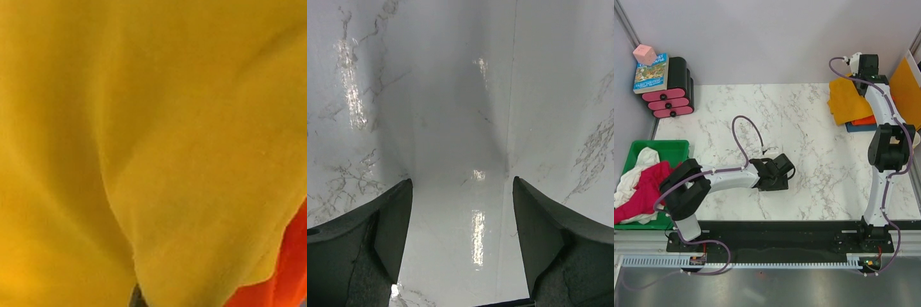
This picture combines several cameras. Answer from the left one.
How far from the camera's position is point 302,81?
114 millimetres

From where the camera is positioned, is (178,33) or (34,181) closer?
(178,33)

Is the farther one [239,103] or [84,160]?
[84,160]

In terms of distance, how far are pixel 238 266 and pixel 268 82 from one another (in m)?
0.04

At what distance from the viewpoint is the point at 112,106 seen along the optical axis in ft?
0.44

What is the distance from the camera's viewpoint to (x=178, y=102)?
4.97 inches

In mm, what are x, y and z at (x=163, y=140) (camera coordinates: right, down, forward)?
(2, -3, 125)

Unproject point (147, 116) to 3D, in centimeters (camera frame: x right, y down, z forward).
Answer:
(-0.1, -0.8, 12.9)

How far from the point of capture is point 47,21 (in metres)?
0.14

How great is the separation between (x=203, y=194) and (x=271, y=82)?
0.03 m

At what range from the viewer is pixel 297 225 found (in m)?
0.27

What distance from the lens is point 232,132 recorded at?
0.12 m

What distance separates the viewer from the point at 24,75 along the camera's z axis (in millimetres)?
148

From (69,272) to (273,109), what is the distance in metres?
0.08

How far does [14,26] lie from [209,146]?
6.3cm

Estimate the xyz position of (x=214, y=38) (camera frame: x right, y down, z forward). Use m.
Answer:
(0.013, -0.025, 0.123)

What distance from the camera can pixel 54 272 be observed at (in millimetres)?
157

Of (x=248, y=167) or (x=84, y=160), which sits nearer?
(x=248, y=167)

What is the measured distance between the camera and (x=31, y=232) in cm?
15.7
